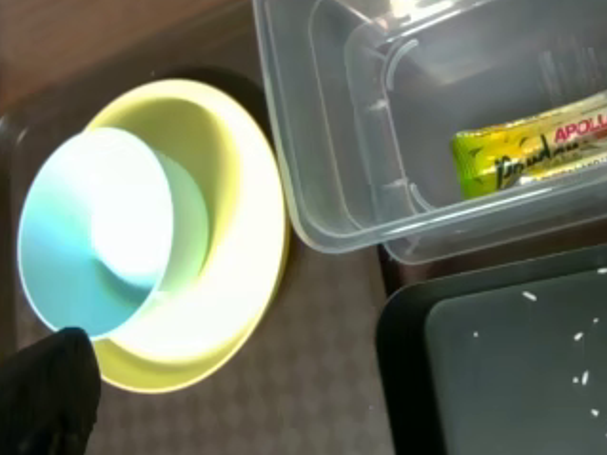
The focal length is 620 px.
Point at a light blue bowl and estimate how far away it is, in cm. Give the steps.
Location: (115, 202)
Edges: (23, 289), (185, 172)
Span in the image = sqrt((185 - 23)**2 + (289 - 172)**2) = 200 px
Real span ~ 11.8 cm
Depth = focal length * real span / span in the image = 620 * 11.8 / 200 = 36.6 cm
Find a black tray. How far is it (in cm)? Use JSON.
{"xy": [503, 440], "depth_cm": 29.3}
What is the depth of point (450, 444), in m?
0.302
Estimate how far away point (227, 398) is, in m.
0.355
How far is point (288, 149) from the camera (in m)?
0.243
